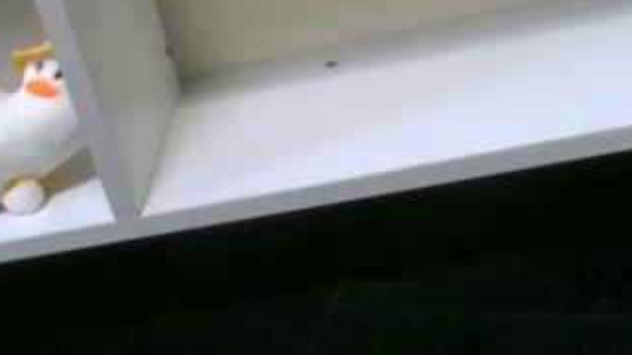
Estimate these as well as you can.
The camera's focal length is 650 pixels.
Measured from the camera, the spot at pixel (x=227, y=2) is 0.469 m away.
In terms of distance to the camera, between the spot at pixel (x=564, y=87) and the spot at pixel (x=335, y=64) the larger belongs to the spot at pixel (x=335, y=64).
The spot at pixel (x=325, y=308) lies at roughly 0.367 m from the camera.
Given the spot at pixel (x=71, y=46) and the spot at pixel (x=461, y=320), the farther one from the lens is the spot at pixel (x=461, y=320).
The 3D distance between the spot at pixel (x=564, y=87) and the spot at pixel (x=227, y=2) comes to 0.239 m.
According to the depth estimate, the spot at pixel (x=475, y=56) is 0.427 m from the camera.
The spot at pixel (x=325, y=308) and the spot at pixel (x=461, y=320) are 0.073 m apart.
